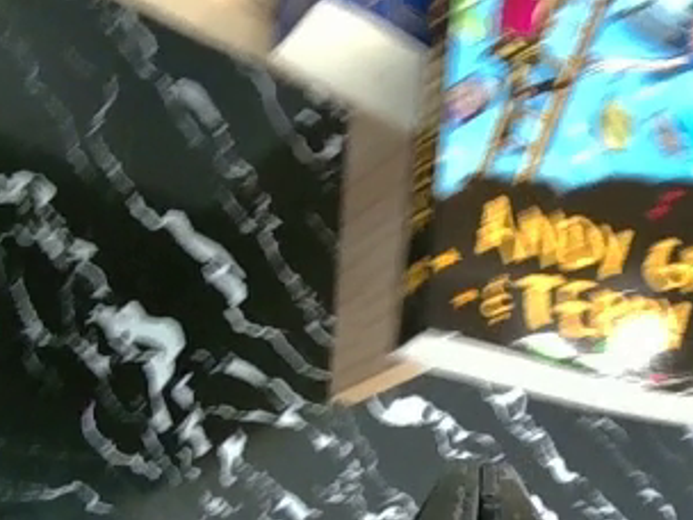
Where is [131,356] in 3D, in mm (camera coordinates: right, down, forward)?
(-91, 43, 400)

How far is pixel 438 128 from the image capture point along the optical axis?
18.3 cm

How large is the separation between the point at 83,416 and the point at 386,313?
14.0 cm

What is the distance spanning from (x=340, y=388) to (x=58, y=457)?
0.134 metres

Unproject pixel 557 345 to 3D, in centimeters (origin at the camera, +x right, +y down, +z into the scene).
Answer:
(4.1, 1.7, 17.0)

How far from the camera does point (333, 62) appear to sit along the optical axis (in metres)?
0.212

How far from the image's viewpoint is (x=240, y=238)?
0.454m

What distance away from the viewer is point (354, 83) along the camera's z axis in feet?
0.710

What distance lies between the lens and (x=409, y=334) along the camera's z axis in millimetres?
168

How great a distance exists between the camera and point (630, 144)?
0.192 m

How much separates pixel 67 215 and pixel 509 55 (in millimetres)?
267

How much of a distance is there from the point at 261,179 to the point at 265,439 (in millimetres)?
136

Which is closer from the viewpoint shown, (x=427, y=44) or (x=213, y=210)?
(x=427, y=44)

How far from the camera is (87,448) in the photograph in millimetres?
376

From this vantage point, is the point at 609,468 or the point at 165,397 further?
the point at 609,468

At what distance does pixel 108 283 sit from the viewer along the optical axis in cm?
40.8

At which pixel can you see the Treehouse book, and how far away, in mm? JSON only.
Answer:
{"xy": [678, 151], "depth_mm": 194}

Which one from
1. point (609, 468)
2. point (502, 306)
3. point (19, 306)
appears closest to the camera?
point (502, 306)
